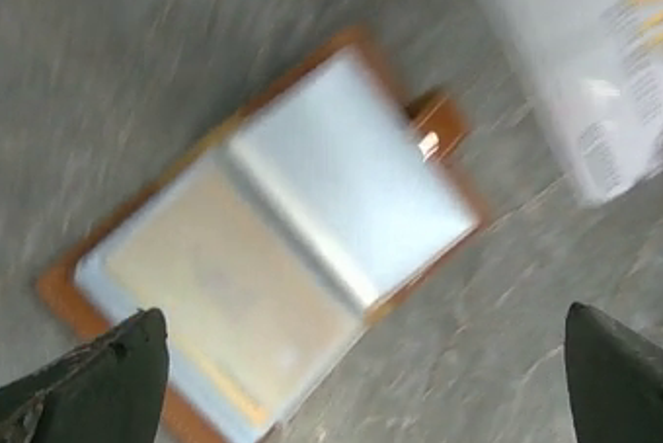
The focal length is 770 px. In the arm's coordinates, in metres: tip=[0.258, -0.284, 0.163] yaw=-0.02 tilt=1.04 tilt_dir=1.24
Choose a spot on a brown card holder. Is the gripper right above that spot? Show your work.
Brown card holder: pixel (433, 116)
Going straight down, the gripper lands at: (180, 315)
Offset right in the image ~ 0.092 m
Offset up in the image ~ 0.078 m
Image right, in the arm's axes = (cos(yaw), sin(yaw)) = (cos(-0.02), sin(-0.02)) = (1.000, -0.020)
Image up, in the arm's axes = (-sin(yaw), cos(yaw)) = (0.020, 1.000)
Move = offset right * image right + offset up * image up = 0.092 * (1.000, -0.020) + 0.078 * (0.020, 1.000) = (0.094, 0.076) m
Target = tip + move = (0.258, -0.284) + (0.094, 0.076) = (0.352, -0.208) m
Length of the move = sqrt(0.094**2 + 0.076**2) = 0.121 m
Lined up (within 0.02 m)? 0.121 >= 0.02, so no
